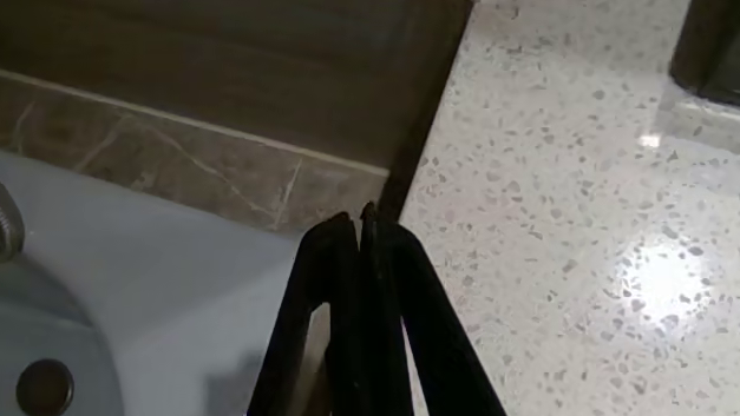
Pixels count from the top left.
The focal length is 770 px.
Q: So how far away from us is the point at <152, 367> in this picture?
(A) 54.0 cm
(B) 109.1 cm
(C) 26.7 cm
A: (A) 54.0 cm
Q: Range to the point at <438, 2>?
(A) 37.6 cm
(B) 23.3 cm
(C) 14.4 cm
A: (A) 37.6 cm
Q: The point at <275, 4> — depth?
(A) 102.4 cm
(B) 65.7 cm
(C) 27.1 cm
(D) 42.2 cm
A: (D) 42.2 cm
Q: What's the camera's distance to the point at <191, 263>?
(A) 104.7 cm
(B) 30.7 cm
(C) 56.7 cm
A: (C) 56.7 cm
